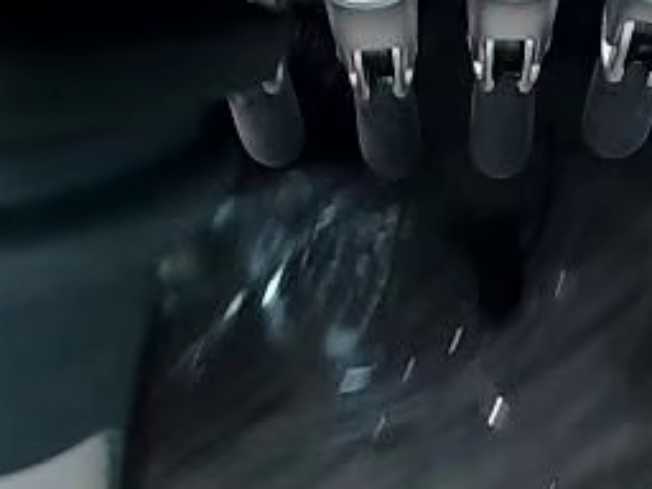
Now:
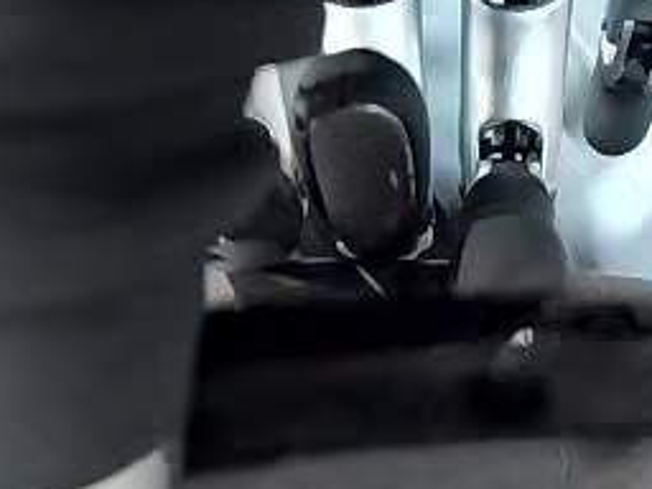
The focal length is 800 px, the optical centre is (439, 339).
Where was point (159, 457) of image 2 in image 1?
on the gripper
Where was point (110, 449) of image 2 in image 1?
on the gripper
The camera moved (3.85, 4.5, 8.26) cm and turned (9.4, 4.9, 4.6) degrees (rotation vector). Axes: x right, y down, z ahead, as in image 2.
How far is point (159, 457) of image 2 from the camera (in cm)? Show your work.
In image 1: it moves with the camera, so can't triangulate
Estimated depth ≈ 7.1 cm
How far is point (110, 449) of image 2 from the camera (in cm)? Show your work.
In image 1: it moves with the camera, so can't triangulate
Estimated depth ≈ 6.4 cm
